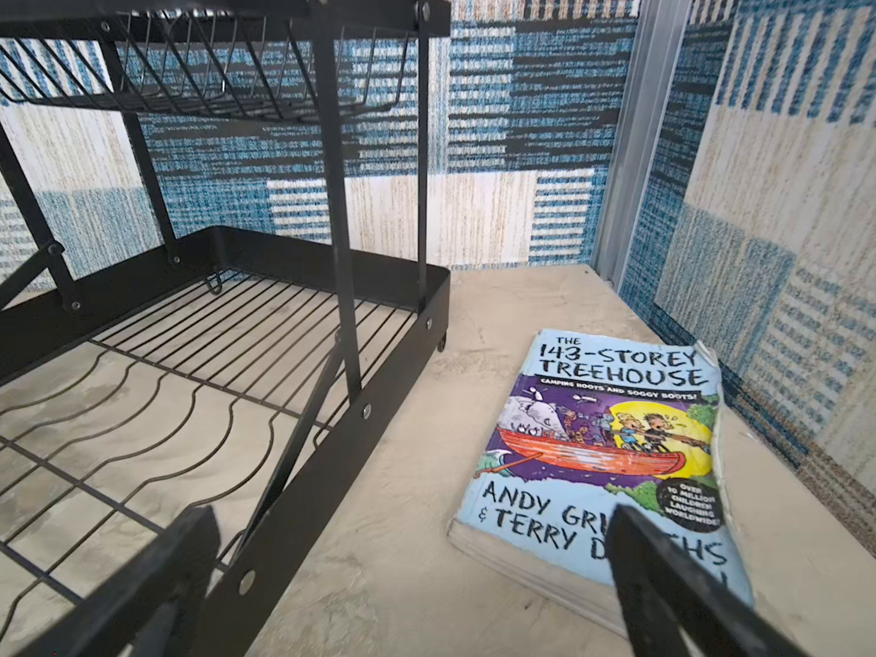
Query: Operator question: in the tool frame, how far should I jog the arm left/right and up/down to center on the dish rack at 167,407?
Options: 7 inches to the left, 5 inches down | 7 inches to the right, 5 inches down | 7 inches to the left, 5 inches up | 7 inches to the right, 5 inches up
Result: 7 inches to the left, 5 inches down
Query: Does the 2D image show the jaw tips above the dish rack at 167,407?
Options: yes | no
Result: no
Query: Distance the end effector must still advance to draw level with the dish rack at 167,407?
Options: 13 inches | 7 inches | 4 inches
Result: 7 inches
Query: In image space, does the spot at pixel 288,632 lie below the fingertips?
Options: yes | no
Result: yes
